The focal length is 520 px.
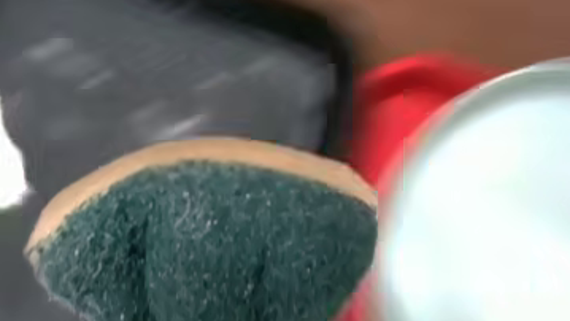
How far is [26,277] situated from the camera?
21.5cm

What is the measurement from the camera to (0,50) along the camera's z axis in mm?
221

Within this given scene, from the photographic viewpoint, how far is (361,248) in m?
0.087

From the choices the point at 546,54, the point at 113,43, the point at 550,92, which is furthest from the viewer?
the point at 546,54

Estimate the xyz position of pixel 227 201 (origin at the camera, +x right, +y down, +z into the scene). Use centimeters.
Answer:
(-0.9, 0.6, 7.9)

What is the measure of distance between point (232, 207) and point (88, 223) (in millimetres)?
23

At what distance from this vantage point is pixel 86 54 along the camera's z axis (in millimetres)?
230

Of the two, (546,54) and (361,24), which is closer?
(361,24)

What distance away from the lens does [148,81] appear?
23.5 cm

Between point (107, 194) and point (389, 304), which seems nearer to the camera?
point (107, 194)

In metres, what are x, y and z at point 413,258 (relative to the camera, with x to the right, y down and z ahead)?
(0.061, 0.047, 0.254)

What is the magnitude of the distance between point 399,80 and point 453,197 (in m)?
0.062

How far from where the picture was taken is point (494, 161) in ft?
0.846

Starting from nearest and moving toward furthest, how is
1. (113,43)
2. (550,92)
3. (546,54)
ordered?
(113,43), (550,92), (546,54)

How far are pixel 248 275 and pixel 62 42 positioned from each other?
0.191 m

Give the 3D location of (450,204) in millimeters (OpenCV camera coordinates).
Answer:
(78, 21, 257)

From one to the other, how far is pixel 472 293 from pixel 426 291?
0.077 ft

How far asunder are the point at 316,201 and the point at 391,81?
0.583 ft

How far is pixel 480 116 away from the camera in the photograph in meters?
0.253

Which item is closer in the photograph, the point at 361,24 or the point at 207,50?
the point at 207,50

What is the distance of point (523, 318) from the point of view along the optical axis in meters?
0.262

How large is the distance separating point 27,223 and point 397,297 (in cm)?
17.5

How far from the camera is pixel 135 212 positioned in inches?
3.10
